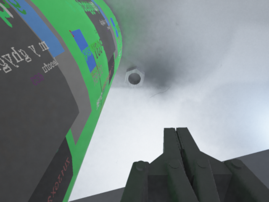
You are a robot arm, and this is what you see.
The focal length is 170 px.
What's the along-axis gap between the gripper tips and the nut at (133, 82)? 3.0 cm more.
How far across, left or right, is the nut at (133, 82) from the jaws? I'd say 2.7 cm left.
